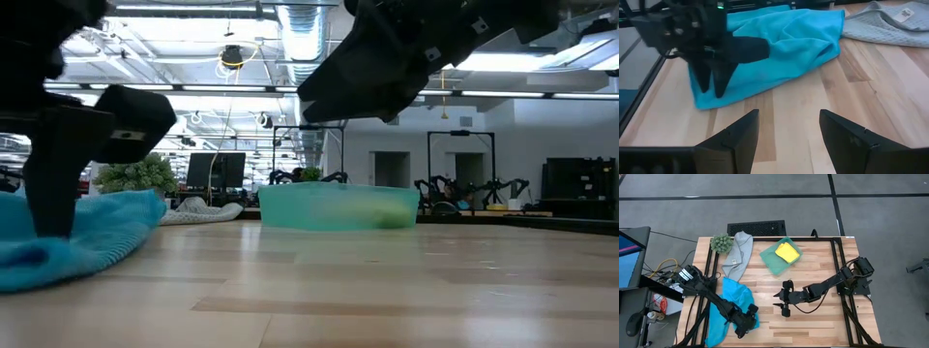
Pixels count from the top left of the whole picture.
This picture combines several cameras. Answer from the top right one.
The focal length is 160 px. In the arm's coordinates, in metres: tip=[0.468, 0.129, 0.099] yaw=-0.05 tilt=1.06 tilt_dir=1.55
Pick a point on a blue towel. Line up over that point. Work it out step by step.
Blue towel: at (779, 43)
Where the gripper would land: (788, 161)
Gap right in the picture ≈ -0.006 m
Gap up in the picture ≈ 0.184 m
Picture right, in the arm's axes = (cos(yaw), sin(yaw)) = (cos(-0.05), sin(-0.05)) = (0.999, -0.050)
Picture up, in the arm's axes = (-sin(yaw), cos(yaw)) = (0.050, 0.999)
Move = gap right * picture right + gap up * picture up = -0.006 * (0.999, -0.050) + 0.184 * (0.050, 0.999) = (0.003, 0.184) m
New position = tip + move = (0.468, 0.129) + (0.003, 0.184) = (0.471, 0.313) m
Distance to move = sqrt(0.003^2 + 0.184^2) = 0.184 m
Already lined up (within 0.02 m)? 0.184 >= 0.02, so no
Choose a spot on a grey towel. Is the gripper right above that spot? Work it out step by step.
Grey towel: at (890, 24)
Where the gripper would land: (788, 161)
Gap right in the picture ≈ 0.248 m
Gap up in the picture ≈ 0.283 m
Picture right, in the arm's axes = (cos(yaw), sin(yaw)) = (cos(-0.05), sin(-0.05)) = (0.999, -0.050)
Picture up, in the arm's axes = (-sin(yaw), cos(yaw)) = (0.050, 0.999)
Move = gap right * picture right + gap up * picture up = 0.248 * (0.999, -0.050) + 0.283 * (0.050, 0.999) = (0.262, 0.270) m
New position = tip + move = (0.468, 0.129) + (0.262, 0.270) = (0.730, 0.399) m
Distance to move = sqrt(0.262^2 + 0.270^2) = 0.376 m
Lined up (within 0.02 m)? 0.376 >= 0.02, so no
